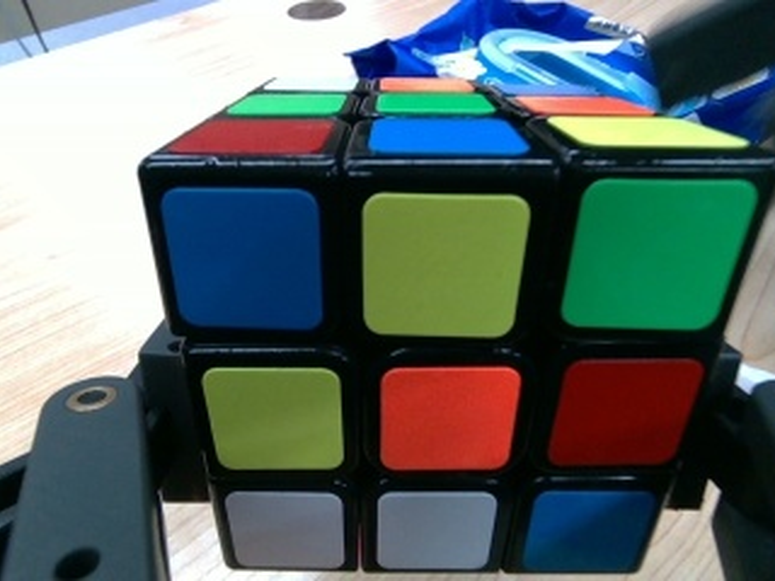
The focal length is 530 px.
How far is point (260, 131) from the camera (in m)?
0.07
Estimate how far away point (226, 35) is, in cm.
40.7
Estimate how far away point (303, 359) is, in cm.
6.6
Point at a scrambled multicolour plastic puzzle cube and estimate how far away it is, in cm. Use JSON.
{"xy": [454, 248], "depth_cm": 5.9}
